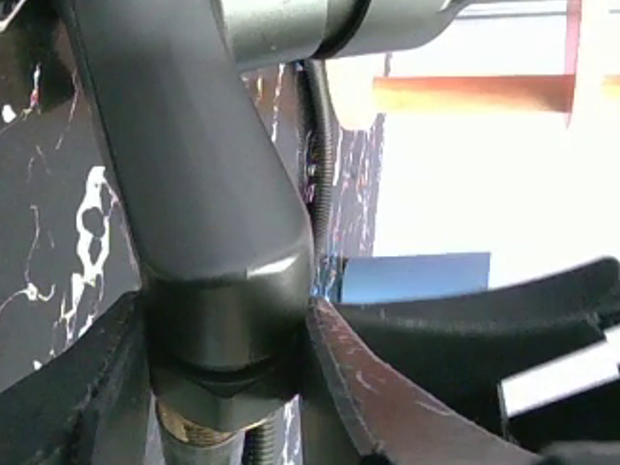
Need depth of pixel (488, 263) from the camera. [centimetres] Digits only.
65.6
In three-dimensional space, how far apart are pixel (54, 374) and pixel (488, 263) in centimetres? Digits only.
59.0
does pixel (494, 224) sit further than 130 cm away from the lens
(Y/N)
N
